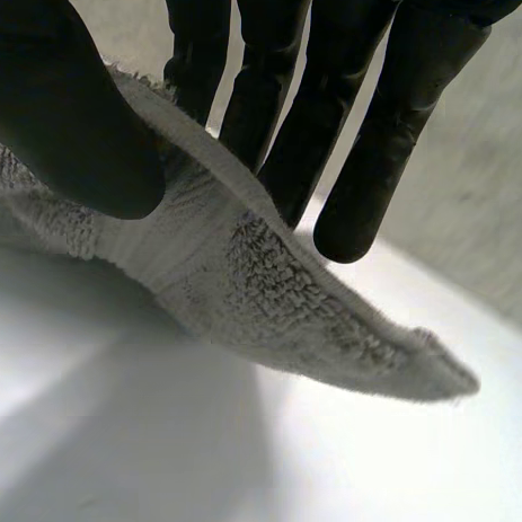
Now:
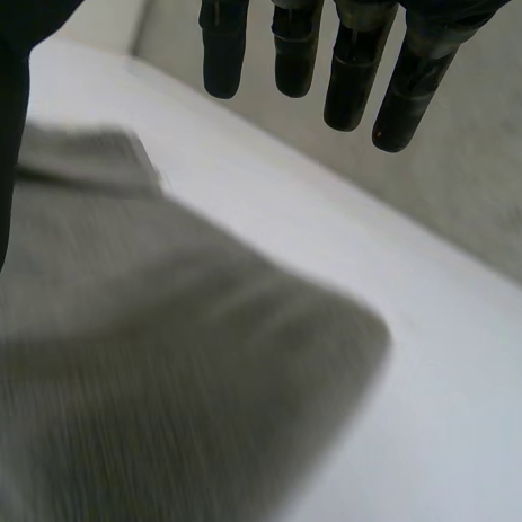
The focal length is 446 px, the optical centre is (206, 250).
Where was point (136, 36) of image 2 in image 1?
out of view
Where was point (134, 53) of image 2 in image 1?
out of view
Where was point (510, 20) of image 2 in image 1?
out of view
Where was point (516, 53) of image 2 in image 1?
out of view
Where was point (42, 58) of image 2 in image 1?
out of view
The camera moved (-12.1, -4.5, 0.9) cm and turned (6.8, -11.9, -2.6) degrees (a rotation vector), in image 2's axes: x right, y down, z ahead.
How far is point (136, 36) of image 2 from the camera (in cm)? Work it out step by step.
Match in image 1: out of view, so can't triangulate
Depth by eye ~ 92.0 cm
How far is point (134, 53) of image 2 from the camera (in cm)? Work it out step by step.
Match in image 1: out of view, so can't triangulate
Depth by eye ~ 93.9 cm
